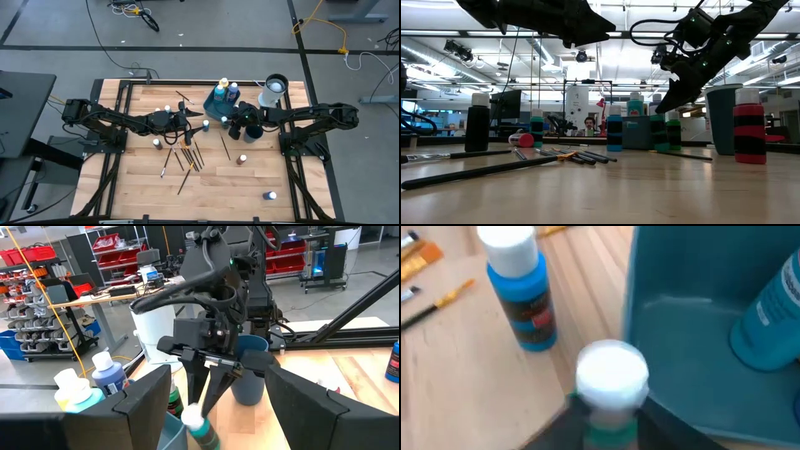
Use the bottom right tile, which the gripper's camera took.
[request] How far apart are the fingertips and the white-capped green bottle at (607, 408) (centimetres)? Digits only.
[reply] 1.6
